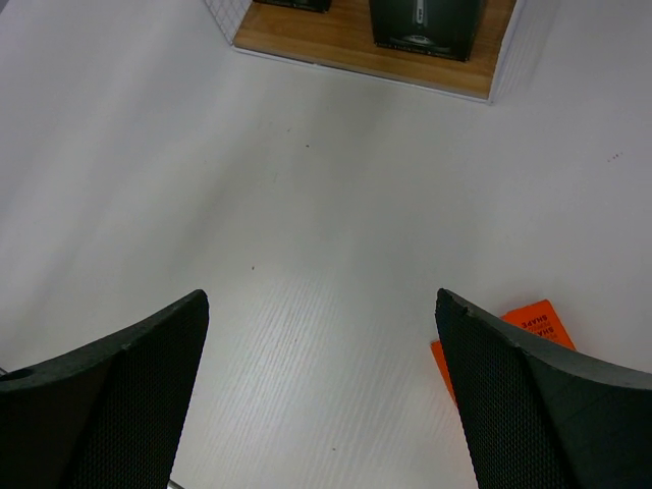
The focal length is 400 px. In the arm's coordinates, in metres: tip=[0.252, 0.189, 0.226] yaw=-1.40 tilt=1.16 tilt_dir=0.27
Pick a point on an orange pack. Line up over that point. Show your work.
Orange pack: at (537, 318)
Going straight down, the gripper lands at: (374, 336)
Error right in the picture ≈ 0.128 m
Error up in the picture ≈ 0.008 m
Picture right, in the arm's axes = (cos(yaw), sin(yaw)) = (cos(-1.40), sin(-1.40)) = (0.170, -0.985)
Picture up, in the arm's axes = (-sin(yaw), cos(yaw)) = (0.985, 0.170)
Move = error right × picture right + error up × picture up = 0.128 × (0.170, -0.985) + 0.008 × (0.985, 0.170) = (0.030, -0.125) m
Goal = tip + move = (0.252, 0.189) + (0.030, -0.125) = (0.282, 0.064) m
Distance to move = √(0.030² + (-0.125)²) = 0.129 m
Lined up already (within 0.02 m)? 0.129 ≥ 0.02, so no
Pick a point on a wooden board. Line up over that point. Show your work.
Wooden board: at (336, 40)
Going straight down, the gripper lands at: (374, 336)
Error right in the picture ≈ -0.024 m
Error up in the picture ≈ 0.308 m
Picture right, in the arm's axes = (cos(yaw), sin(yaw)) = (cos(-1.40), sin(-1.40)) = (0.170, -0.985)
Picture up, in the arm's axes = (-sin(yaw), cos(yaw)) = (0.985, 0.170)
Move = error right × picture right + error up × picture up = -0.024 × (0.170, -0.985) + 0.308 × (0.985, 0.170) = (0.299, 0.076) m
Goal = tip + move = (0.252, 0.189) + (0.299, 0.076) = (0.551, 0.265) m
Distance to move = √(0.299² + 0.076²) = 0.309 m
Lined up already (within 0.02 m)? 0.309 ≥ 0.02, so no
